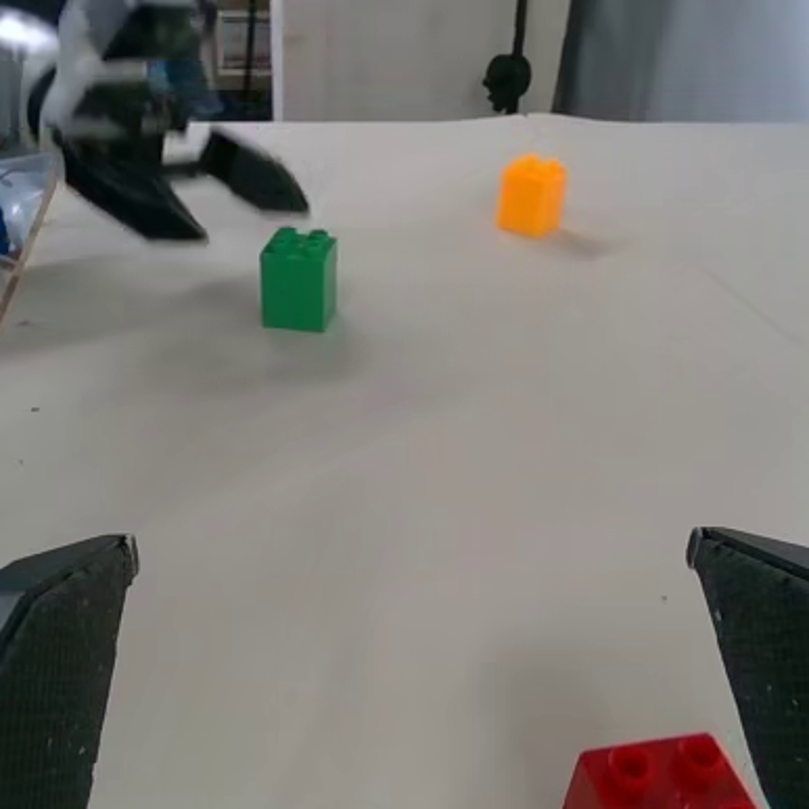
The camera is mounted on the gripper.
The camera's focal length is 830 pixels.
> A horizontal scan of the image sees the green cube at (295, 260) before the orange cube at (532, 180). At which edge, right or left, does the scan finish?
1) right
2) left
1)
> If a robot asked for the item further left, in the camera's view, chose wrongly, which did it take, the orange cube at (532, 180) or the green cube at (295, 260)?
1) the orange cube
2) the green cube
1)
